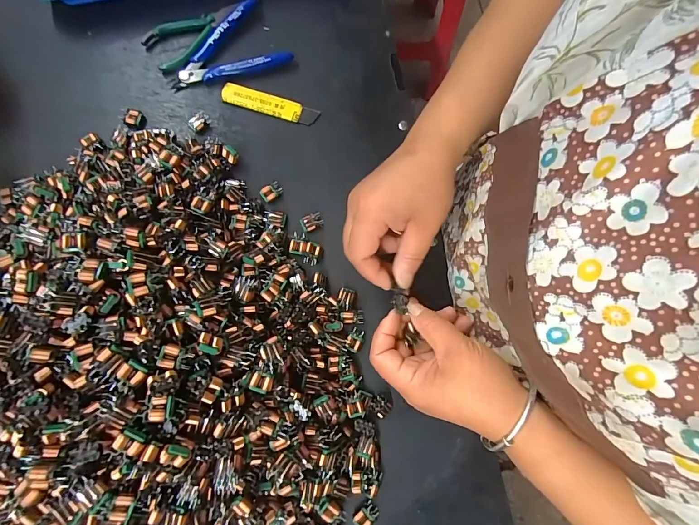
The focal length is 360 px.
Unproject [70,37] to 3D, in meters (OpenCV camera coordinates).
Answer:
(-0.281, -0.226, 0.364)

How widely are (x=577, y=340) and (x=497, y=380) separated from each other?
0.070 m

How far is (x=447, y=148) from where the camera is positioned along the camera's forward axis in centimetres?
27.0

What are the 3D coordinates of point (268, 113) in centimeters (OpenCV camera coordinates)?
(-8.1, -14.9, 36.2)

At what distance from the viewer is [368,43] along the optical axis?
0.384 meters

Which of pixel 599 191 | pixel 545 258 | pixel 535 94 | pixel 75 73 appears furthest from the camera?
pixel 75 73

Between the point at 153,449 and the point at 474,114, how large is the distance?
0.311 metres

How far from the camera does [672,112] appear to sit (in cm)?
15.6

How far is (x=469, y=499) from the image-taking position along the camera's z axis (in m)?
0.304

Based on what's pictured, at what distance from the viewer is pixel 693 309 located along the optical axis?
0.149 m

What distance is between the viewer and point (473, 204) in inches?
11.08

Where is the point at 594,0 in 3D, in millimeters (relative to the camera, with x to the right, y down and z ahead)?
(122, -131, 181)

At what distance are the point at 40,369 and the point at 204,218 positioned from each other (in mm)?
146

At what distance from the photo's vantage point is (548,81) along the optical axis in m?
0.218

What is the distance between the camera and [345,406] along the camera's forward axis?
29.4cm

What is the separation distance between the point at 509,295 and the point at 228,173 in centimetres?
26.7

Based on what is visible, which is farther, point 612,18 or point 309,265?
point 309,265

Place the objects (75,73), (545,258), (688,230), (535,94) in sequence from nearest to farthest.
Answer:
1. (688,230)
2. (545,258)
3. (535,94)
4. (75,73)

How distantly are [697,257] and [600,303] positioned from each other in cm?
4.2

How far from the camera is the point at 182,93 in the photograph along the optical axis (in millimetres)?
362

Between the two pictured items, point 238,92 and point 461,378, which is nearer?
point 461,378

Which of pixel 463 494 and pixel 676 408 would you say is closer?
pixel 676 408

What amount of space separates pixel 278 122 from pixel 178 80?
10.8 centimetres
